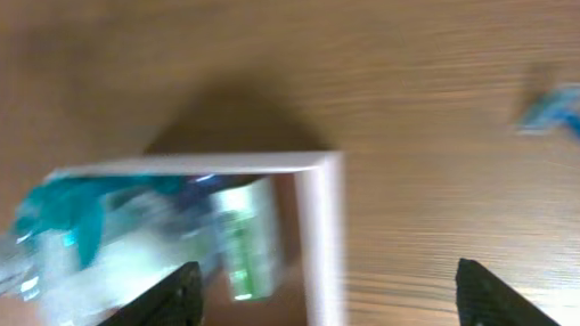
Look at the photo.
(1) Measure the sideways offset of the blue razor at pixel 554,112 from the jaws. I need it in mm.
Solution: 170 mm right
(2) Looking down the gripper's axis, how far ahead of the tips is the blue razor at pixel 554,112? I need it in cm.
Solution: 18.5 cm
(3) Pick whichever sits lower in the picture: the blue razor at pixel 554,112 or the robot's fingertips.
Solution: the robot's fingertips
